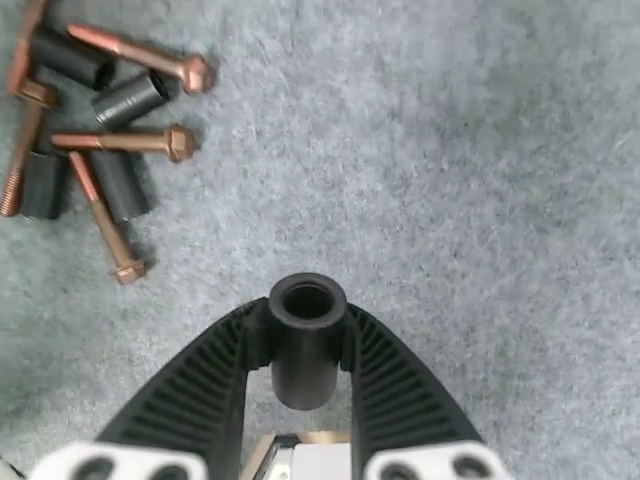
dist point (194, 96) to the black sleeve near (303, 374), in centimeters? Tell me briefly.
Just about 17.2cm.
Find the real distance, not the image one, between point (440, 397) and point (186, 153). (Unit: centimeters) Tell me briefly.
About 18.6cm apart.
Tell me how far it is between point (188, 191) and point (94, 44). (Unit: centimeters) Tell me briefly.
They're about 8.5cm apart.
